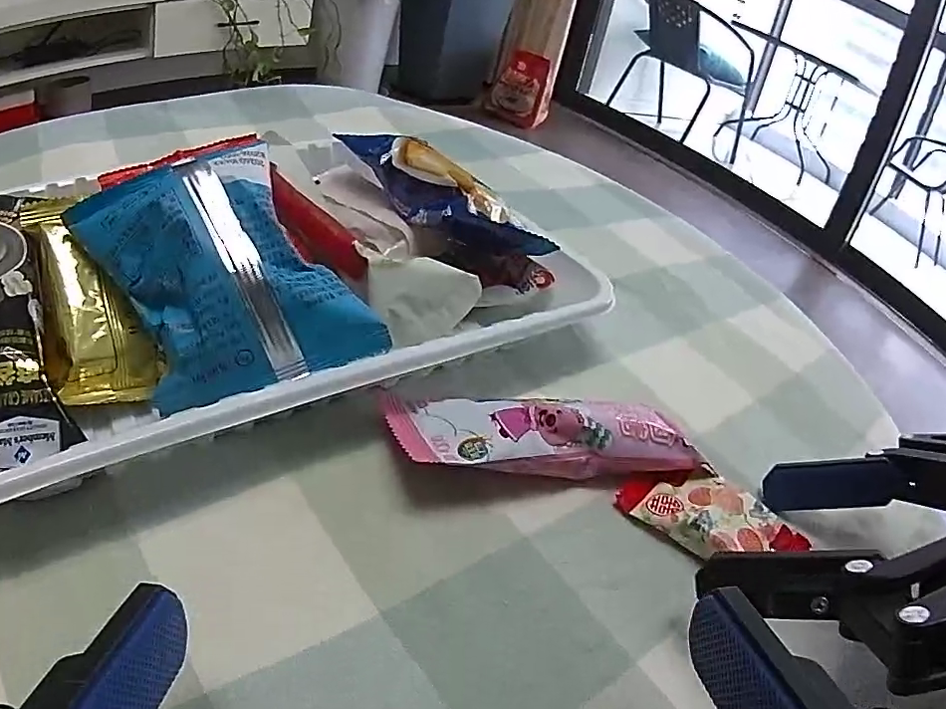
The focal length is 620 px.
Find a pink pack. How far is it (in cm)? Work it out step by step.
Location: (530, 437)
Edge pixels: (542, 474), (545, 399)
Size in the image = √((545 − 542)² + (474 − 399)²) = 75 px
True size ≈ 2.8 cm
Depth = focal length × true size ÷ size in the image = 620 × 2.8 ÷ 75 = 23.1 cm
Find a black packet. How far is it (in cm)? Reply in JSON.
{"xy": [9, 423], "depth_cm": 16.1}
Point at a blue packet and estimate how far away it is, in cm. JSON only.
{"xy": [164, 239], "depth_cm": 20.0}
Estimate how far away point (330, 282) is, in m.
0.217
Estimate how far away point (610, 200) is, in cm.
44.5
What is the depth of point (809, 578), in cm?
14.5
